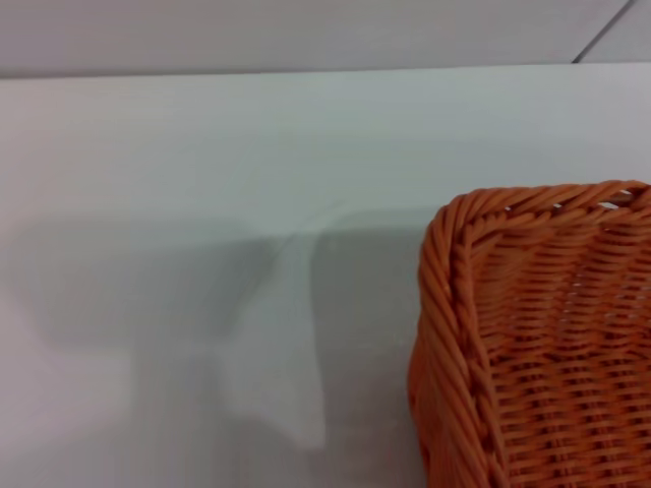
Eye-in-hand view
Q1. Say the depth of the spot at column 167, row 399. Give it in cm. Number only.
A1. 26.9

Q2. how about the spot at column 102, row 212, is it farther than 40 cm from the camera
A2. No.

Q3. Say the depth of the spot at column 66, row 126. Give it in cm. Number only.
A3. 31.2

